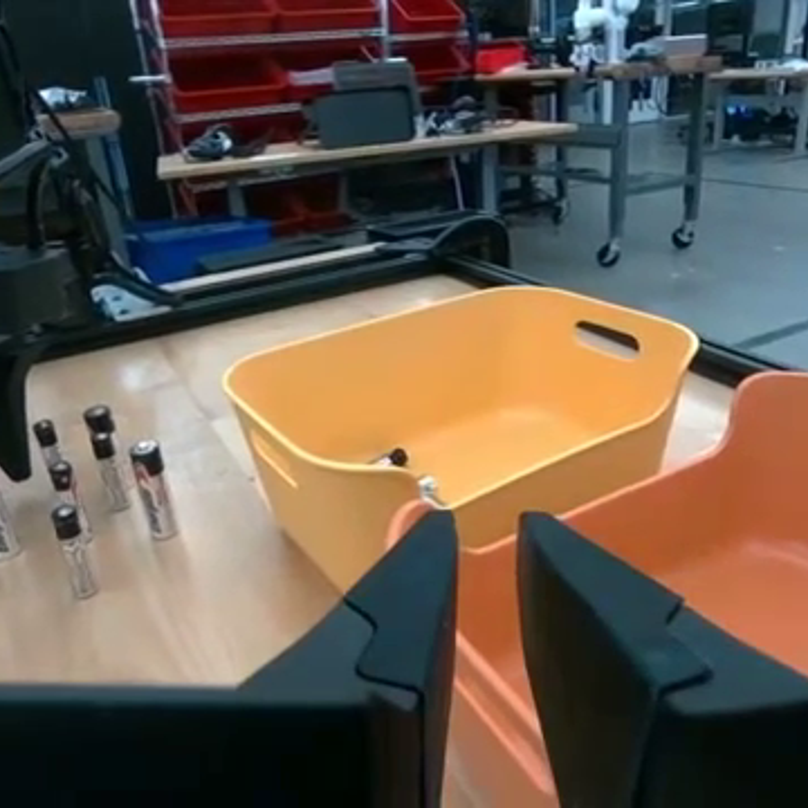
To bring the battery at column 149, row 463 within the gripper's grasp, should the gripper travel toward the camera image's right side?

no

Turn this photo upside down. Is the battery at column 149, row 463 then to the left or right of the gripper?

right

